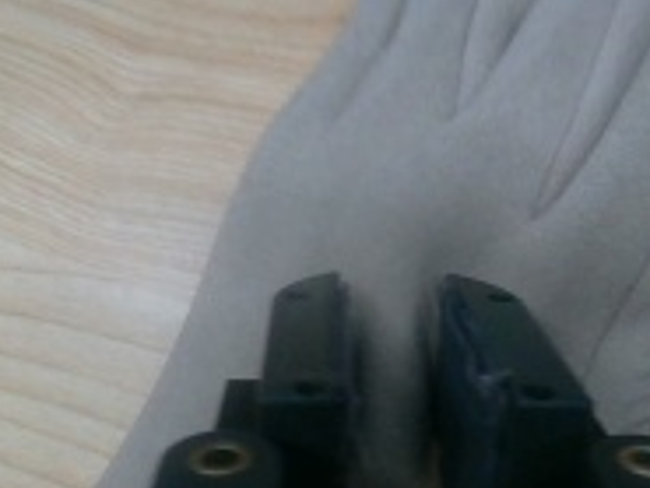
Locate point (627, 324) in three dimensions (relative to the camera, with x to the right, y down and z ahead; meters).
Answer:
(0.040, 0.011, 0.101)

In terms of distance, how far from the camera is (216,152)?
17.9 cm

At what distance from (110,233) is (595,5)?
0.107m

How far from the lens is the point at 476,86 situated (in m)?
0.117

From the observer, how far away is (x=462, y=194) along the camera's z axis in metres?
0.104

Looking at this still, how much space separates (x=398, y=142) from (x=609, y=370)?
0.043 meters

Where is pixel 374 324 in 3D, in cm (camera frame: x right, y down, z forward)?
(0.6, 1.1, 9.8)

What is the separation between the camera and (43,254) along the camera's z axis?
0.550 feet

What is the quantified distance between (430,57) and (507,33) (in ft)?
0.043

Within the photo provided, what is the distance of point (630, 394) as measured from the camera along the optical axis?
0.334ft

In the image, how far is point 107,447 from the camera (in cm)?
14.1

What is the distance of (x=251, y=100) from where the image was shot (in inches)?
7.38

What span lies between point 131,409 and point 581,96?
0.097m

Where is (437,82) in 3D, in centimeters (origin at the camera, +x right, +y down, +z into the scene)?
(1.7, -2.4, 11.9)

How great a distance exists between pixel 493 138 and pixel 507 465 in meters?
0.054

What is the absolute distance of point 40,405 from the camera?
147mm

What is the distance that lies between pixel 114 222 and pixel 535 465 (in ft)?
0.410

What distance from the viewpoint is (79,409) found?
0.146 meters
